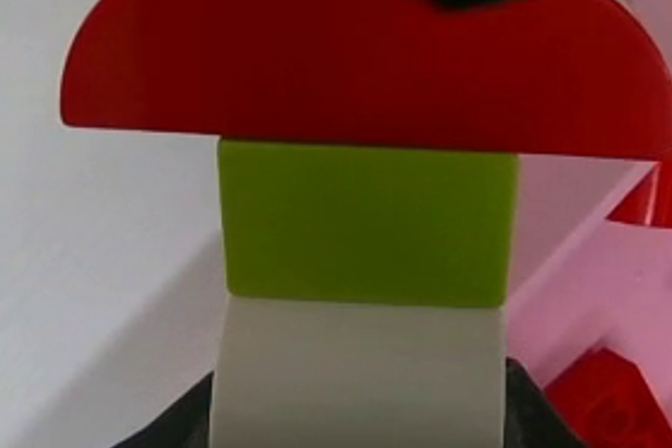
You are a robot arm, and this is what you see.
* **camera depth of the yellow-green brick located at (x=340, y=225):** 10.3 cm.
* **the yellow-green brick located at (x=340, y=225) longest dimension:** 3.1 cm.
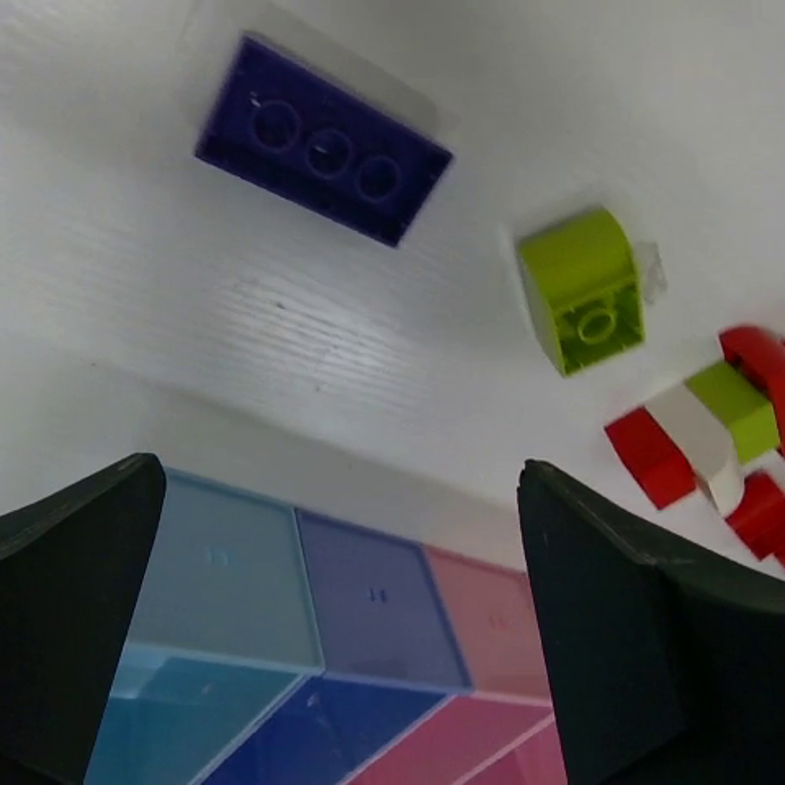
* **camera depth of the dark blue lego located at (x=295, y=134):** 16.9 cm.
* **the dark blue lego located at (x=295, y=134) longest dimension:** 6.4 cm.
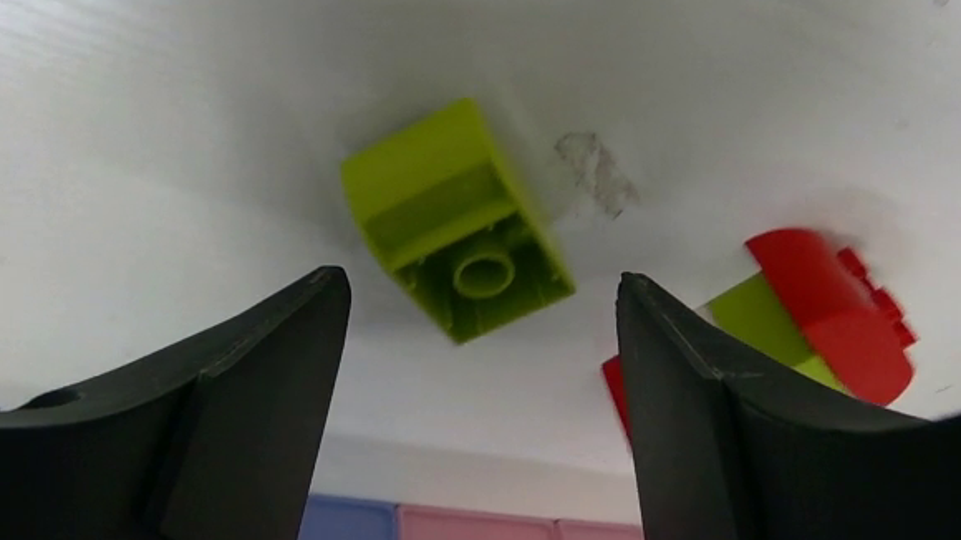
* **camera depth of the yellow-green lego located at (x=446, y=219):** 12.9 cm.
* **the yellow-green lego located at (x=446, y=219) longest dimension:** 4.9 cm.
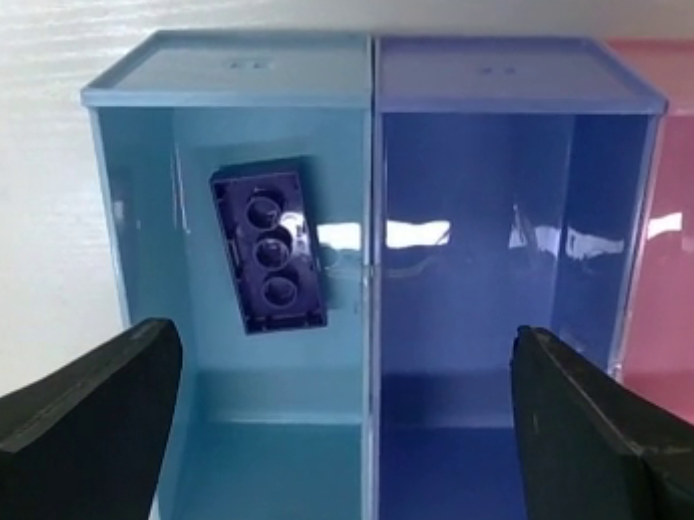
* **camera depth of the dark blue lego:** 28.3 cm.
